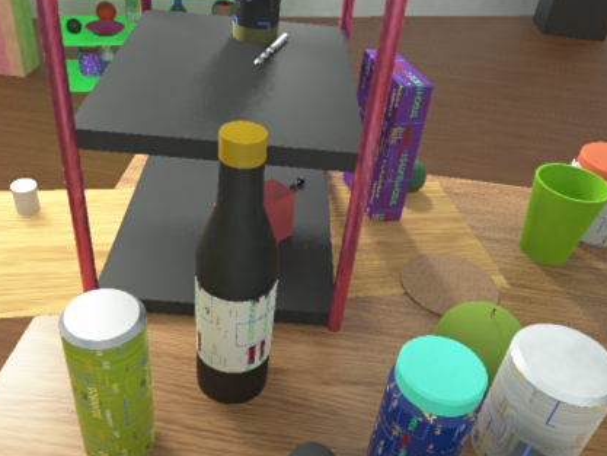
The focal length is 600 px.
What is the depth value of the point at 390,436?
~39.9 cm
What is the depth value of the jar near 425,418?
~37.2 cm
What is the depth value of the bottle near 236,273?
~40.2 cm
